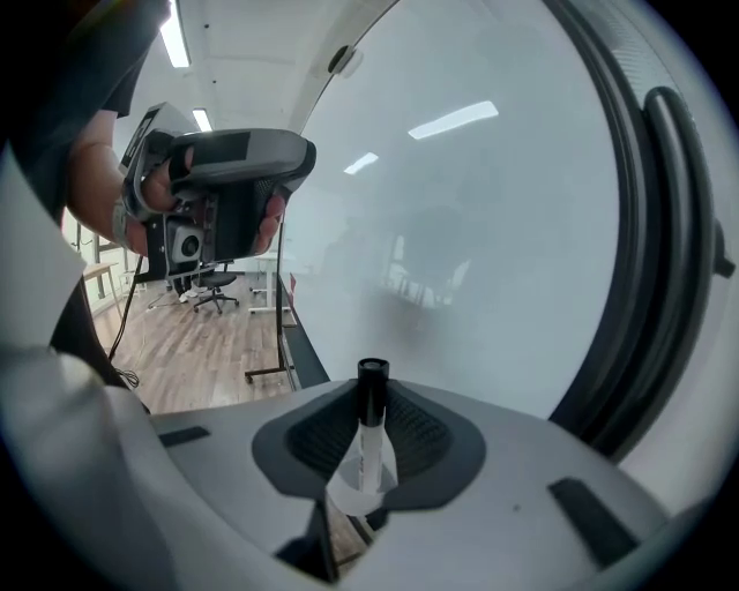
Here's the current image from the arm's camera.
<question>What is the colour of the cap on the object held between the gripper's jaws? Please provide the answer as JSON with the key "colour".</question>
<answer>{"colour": "black"}</answer>
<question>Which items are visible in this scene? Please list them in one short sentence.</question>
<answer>The scene contains a gripper holding a marker, a whiteboard, a person's hand holding a grey and black device, an office chair, a wood-patterned floor and ceiling lights.</answer>
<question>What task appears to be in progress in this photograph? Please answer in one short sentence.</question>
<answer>A marker appears to be held in a gripper beside a whiteboard, possibly in preparation for writing.</answer>
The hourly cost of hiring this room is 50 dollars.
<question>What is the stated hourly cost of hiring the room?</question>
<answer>50 dollars</answer>
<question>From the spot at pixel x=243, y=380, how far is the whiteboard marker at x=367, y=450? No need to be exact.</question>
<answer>1579 millimeters</answer>
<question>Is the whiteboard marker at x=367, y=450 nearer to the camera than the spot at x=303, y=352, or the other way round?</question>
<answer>The whiteboard marker</answer>
